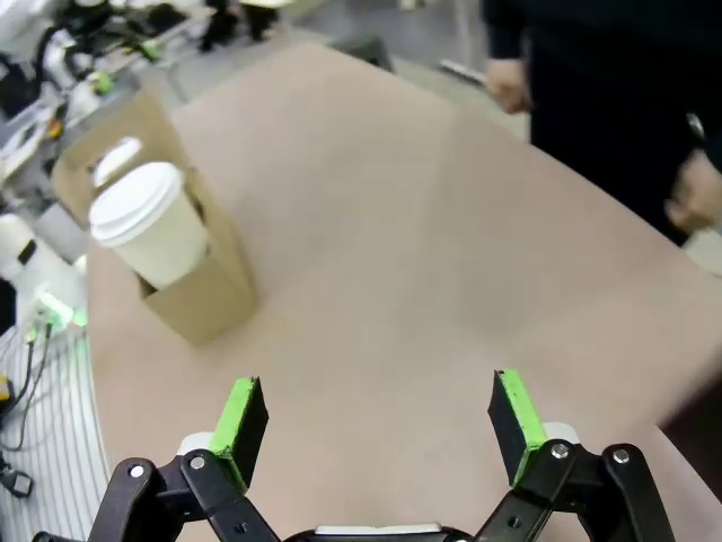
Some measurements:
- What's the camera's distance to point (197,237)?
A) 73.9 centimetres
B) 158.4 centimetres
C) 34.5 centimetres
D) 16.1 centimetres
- C
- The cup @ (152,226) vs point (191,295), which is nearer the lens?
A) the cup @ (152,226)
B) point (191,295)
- A
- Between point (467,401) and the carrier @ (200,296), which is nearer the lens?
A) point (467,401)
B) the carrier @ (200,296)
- A
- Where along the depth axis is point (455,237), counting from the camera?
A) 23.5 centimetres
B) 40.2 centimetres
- B
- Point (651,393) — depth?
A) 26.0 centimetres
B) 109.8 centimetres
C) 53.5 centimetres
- A
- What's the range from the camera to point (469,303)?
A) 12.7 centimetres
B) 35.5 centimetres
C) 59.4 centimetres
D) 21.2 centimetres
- B
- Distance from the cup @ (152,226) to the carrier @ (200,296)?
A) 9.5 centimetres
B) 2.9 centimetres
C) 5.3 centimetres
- A
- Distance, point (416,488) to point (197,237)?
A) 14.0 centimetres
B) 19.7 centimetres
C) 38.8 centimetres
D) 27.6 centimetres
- D
